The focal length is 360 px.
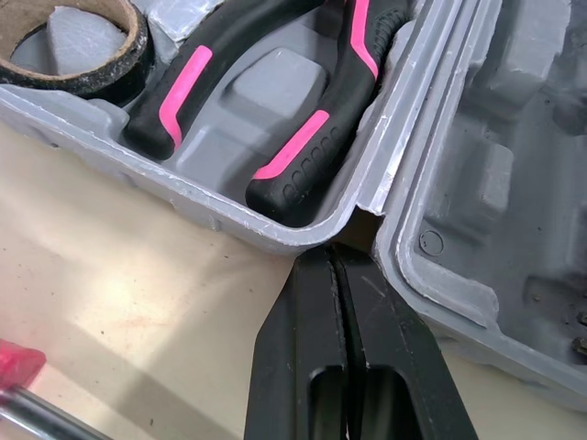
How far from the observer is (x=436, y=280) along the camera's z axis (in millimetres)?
80

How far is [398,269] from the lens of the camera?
0.077 meters

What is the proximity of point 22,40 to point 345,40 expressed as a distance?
0.093 metres

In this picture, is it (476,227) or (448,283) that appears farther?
(476,227)

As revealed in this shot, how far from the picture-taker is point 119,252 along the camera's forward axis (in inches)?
3.56

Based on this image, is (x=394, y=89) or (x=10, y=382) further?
(x=394, y=89)

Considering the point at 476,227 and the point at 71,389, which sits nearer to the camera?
the point at 71,389

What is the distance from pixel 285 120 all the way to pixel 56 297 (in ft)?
0.245

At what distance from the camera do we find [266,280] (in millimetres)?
92

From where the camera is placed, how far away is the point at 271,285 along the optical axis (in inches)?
3.61

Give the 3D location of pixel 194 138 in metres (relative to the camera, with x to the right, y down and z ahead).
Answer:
(-0.028, -0.023, 0.099)

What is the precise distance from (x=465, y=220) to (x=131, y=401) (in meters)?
0.096

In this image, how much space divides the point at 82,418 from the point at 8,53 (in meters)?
0.098

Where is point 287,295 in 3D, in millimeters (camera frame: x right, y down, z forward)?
(-2, 16, 78)

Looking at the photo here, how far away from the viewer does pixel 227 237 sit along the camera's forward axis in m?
0.094

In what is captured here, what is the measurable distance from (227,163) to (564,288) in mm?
102

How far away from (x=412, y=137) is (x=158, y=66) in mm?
75

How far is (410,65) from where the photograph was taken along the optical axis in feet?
0.335

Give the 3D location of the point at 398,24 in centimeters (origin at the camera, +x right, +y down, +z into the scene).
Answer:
(3.3, -6.4, 11.5)

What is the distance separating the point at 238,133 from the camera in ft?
0.332

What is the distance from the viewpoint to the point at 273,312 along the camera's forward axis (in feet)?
0.245
